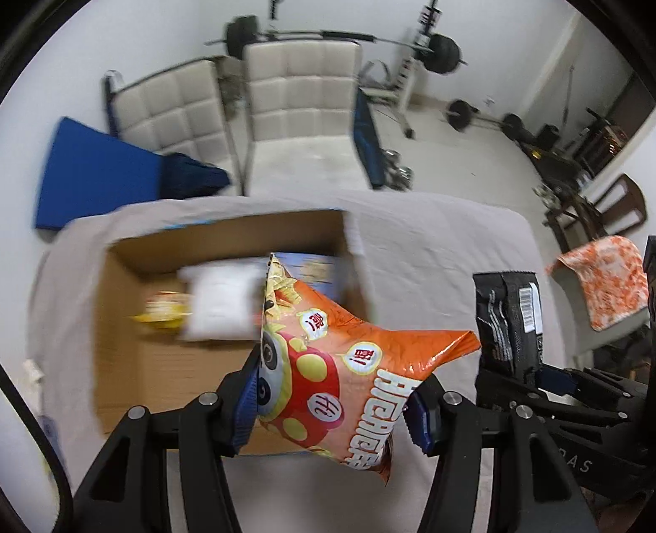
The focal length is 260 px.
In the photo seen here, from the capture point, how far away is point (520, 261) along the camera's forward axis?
435 mm

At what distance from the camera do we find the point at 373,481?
260 millimetres

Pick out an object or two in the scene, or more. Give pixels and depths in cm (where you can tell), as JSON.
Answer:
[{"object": "orange snack bag", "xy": [339, 373], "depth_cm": 7.6}, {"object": "white packet", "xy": [220, 304], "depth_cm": 29.5}, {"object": "open cardboard box", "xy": [130, 373], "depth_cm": 25.7}, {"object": "blue packet", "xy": [314, 269], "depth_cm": 34.1}, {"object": "yellow packet", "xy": [161, 313], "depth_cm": 28.0}, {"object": "blue mat", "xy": [92, 176]}]

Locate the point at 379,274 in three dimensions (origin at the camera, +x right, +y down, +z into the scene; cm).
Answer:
(7.9, 1.2, 39.0)

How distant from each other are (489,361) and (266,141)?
102.2cm

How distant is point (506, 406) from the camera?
106mm

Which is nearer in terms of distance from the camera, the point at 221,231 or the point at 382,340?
the point at 382,340

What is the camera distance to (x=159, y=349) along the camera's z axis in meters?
0.307

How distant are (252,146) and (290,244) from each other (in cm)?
75.2

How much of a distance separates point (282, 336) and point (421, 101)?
258.3 cm

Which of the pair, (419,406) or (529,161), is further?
(529,161)

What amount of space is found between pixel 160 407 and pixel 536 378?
424mm

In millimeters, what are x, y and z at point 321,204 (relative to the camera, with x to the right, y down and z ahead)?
(-10, -105, 424)

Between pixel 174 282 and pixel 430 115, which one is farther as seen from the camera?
pixel 430 115

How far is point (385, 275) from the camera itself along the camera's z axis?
39.1cm

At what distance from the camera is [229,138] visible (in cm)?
81.1

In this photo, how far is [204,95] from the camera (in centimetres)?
63.0

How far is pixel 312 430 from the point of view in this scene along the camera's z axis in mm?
82
